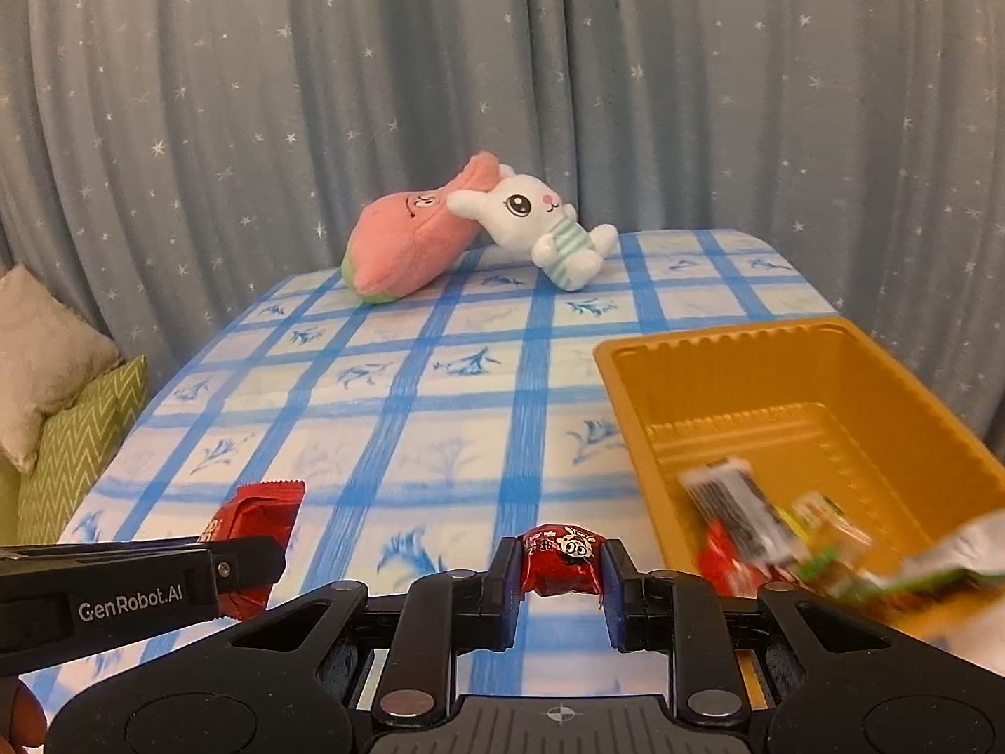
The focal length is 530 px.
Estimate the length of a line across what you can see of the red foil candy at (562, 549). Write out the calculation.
Actual size ≈ 1.9 cm
Edge pixels: (562, 524), (562, 593)
Size in the image = 593 - 524 = 69 px
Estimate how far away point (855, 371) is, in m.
0.35
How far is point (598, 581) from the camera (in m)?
0.13
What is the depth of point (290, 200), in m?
0.76
